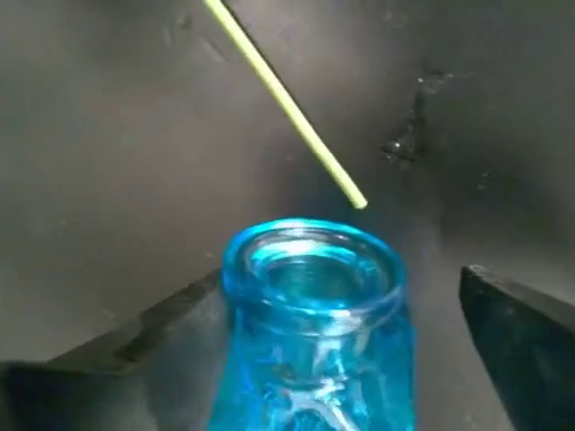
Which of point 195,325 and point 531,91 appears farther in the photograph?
point 531,91

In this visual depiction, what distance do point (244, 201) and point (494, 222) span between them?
85 millimetres

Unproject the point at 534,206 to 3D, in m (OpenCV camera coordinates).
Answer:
(0.078, -0.003, 0.116)

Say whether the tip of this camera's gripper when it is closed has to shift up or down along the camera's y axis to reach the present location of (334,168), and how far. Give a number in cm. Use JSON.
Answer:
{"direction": "up", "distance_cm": 3.5}

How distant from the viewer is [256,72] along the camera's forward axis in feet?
0.419

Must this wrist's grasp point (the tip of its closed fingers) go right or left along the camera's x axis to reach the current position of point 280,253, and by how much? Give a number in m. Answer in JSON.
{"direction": "left", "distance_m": 0.021}

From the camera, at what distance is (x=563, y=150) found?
11.0cm

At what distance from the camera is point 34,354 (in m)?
0.195

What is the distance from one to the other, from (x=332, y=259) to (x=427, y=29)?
74 mm

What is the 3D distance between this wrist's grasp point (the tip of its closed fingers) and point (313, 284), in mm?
12

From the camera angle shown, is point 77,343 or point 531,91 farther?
point 77,343

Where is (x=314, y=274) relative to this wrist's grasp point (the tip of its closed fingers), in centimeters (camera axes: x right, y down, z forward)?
(-1.2, -0.2, 0.2)

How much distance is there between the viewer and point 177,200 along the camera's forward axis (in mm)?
151

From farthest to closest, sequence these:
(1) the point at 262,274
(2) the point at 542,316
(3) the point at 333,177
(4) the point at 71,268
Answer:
(4) the point at 71,268 > (3) the point at 333,177 > (1) the point at 262,274 > (2) the point at 542,316

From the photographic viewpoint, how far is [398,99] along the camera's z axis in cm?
11.9

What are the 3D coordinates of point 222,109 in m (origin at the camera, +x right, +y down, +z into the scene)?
(-0.022, -0.036, 0.136)

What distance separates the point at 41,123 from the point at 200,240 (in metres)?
0.076

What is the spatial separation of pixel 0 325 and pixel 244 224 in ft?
0.455

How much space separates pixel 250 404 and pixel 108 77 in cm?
12.1

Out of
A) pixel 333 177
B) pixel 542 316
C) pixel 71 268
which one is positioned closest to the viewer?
pixel 542 316

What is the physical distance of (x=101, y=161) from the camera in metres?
0.155

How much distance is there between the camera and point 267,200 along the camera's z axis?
0.141m

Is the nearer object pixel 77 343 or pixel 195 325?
pixel 195 325

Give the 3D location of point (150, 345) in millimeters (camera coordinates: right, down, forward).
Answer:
(-22, 21, 65)

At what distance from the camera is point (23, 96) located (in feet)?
0.514

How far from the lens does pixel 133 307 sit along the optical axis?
170 mm

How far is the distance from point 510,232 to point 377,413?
0.071 m
